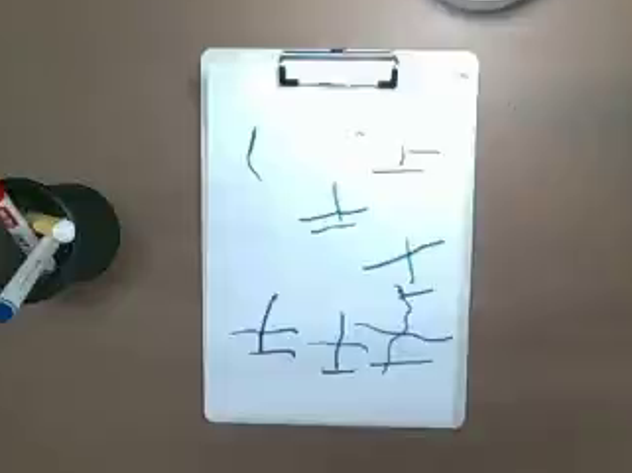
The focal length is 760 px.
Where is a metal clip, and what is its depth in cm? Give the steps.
Location: (337, 71)
Edge pixels: (278, 66), (398, 70)
Size in pixels = sqrt((398 - 278)^2 + (70 - 66)^2) = 120 px
True size: about 9.5 cm
Depth = focal length * true size / size in pixels = 760 * 9.5 / 120 = 60.2 cm
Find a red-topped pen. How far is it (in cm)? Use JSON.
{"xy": [0, 202], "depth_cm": 51.3}
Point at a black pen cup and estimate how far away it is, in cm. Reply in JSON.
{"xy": [87, 233], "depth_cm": 56.9}
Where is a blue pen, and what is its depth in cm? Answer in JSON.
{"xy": [28, 272], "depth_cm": 52.2}
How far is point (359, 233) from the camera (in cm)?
62.4
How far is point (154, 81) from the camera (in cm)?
61.4
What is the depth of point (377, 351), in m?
0.637
